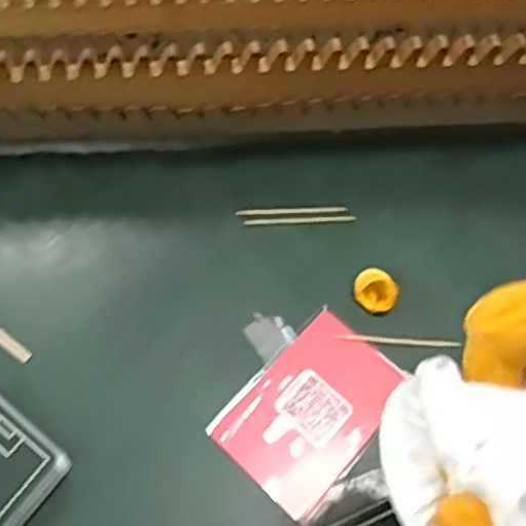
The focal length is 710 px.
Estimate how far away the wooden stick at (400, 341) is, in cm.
34.9
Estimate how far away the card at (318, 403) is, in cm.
33.0
